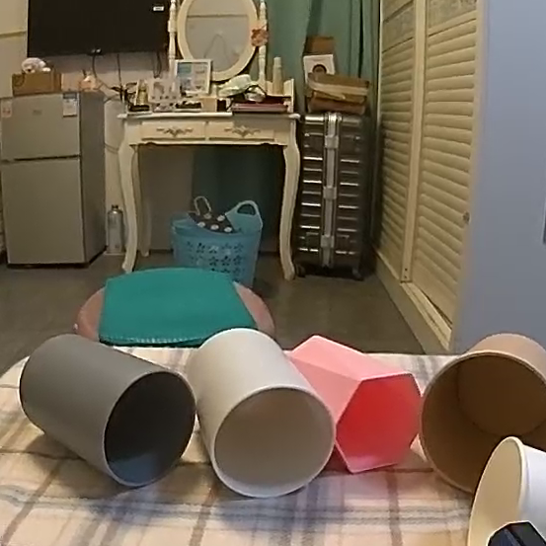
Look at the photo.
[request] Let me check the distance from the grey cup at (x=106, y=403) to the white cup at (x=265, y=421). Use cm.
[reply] 9 cm
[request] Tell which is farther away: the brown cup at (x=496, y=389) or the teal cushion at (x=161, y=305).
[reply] the teal cushion
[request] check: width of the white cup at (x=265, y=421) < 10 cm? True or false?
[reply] true
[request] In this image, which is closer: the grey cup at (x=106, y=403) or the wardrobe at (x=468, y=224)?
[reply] the grey cup
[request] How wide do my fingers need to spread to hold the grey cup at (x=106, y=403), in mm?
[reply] 64 mm
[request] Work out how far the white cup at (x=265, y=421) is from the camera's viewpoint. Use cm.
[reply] 33 cm
